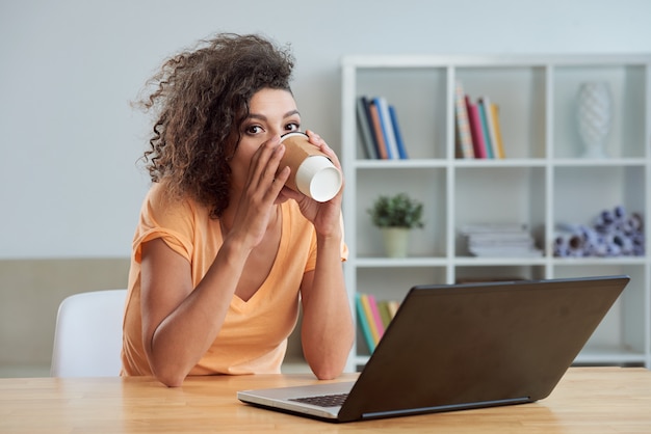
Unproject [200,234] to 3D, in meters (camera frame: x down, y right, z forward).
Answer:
(0.03, -0.23, 1.61)

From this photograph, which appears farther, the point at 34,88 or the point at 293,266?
the point at 34,88

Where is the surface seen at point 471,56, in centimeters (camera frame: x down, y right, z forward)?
(-64, 59, 355)

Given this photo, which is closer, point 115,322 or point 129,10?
point 115,322

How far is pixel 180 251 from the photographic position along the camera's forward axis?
5.07 ft

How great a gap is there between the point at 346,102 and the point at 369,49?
1.22ft

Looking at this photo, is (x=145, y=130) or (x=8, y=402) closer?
(x=8, y=402)

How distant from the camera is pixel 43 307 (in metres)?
3.58

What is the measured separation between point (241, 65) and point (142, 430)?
0.79 m

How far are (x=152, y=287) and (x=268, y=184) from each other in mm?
277

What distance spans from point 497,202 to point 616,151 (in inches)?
21.9

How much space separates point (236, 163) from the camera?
1615 millimetres

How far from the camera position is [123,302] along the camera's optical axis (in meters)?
1.89

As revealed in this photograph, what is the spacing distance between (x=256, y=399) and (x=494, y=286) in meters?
0.36

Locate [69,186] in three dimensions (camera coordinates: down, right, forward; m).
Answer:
(-0.13, -1.09, 3.76)

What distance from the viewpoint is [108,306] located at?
73.4 inches

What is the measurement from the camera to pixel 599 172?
3.86 meters

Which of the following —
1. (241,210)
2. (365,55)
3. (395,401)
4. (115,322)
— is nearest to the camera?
(395,401)

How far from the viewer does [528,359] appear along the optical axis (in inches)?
45.5

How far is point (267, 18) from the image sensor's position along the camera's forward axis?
377 cm

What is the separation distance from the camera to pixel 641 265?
3.73 m

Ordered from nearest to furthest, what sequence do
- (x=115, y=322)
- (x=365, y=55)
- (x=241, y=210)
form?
(x=241, y=210), (x=115, y=322), (x=365, y=55)

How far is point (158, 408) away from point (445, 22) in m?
2.93
